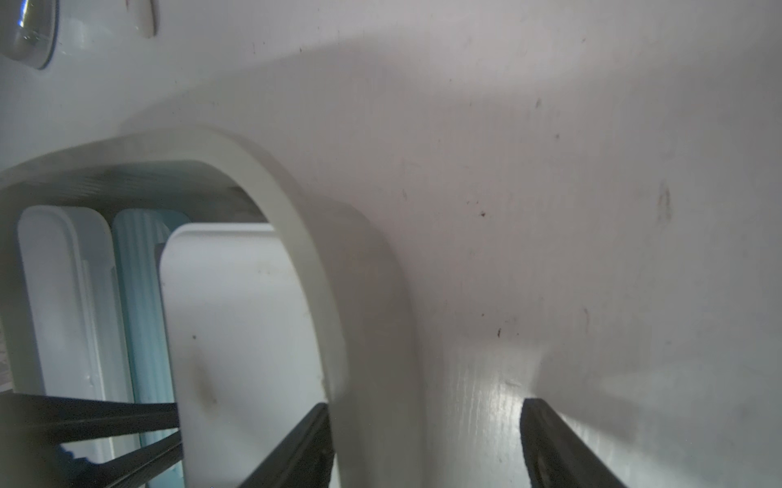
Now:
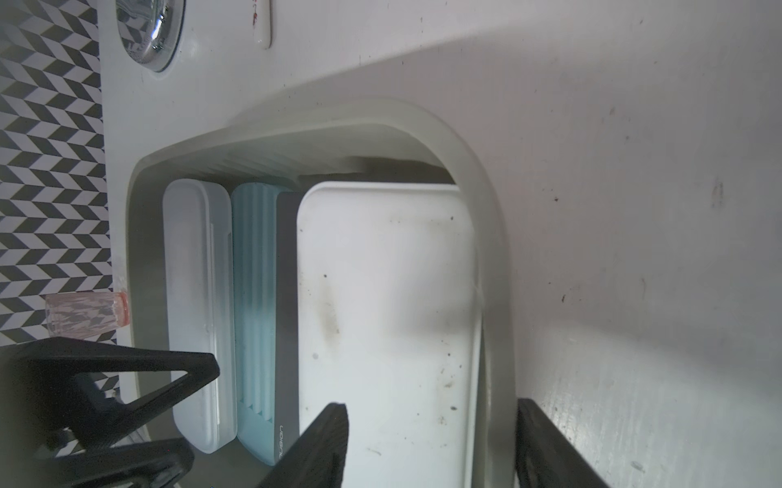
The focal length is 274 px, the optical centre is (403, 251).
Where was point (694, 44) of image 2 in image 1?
[627, 15]
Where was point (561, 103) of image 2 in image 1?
[481, 96]
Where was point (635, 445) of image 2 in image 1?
out of view
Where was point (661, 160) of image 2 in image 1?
[597, 163]
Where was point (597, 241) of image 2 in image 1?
[532, 264]
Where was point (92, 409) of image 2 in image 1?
moved
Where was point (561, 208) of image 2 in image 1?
[489, 225]
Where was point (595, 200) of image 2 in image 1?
[526, 214]
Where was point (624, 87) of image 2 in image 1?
[550, 73]
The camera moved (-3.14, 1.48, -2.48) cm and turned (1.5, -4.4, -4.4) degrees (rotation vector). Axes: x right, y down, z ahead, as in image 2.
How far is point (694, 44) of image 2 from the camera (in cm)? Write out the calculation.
Match in image 1: (627, 15)
Lens distortion: small, but non-square pixels can throw off triangulation
Depth ≈ 10.2 cm
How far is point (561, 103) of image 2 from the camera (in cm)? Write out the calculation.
Match in image 1: (481, 96)
Lens distortion: small, but non-square pixels can throw off triangulation
Depth ≈ 12.3 cm
